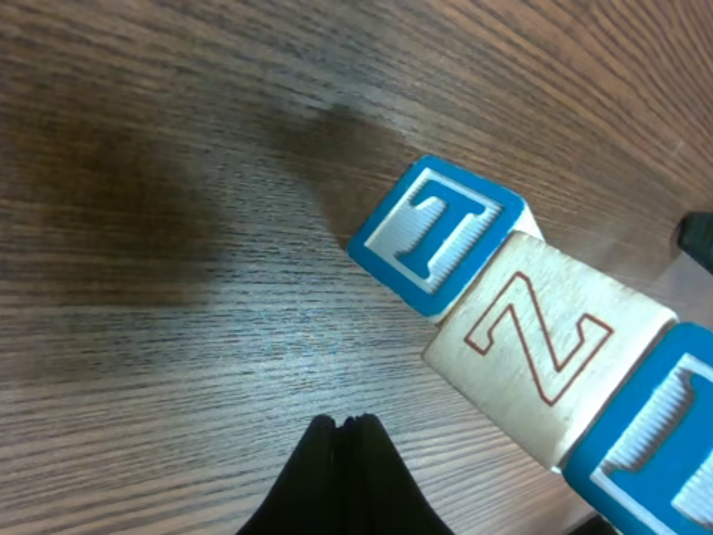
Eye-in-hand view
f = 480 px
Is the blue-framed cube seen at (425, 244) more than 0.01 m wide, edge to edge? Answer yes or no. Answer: yes
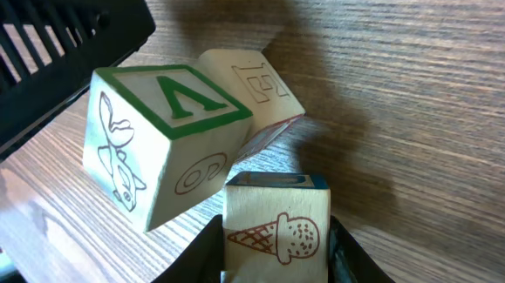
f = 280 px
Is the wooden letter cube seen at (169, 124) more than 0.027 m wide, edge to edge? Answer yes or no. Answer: yes
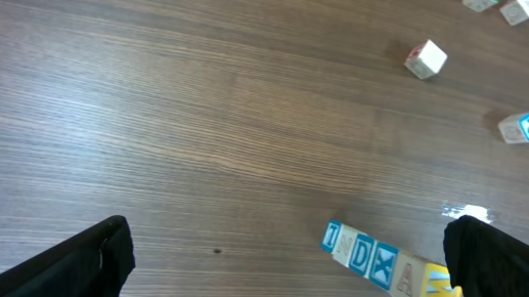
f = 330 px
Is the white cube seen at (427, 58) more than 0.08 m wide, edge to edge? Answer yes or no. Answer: no
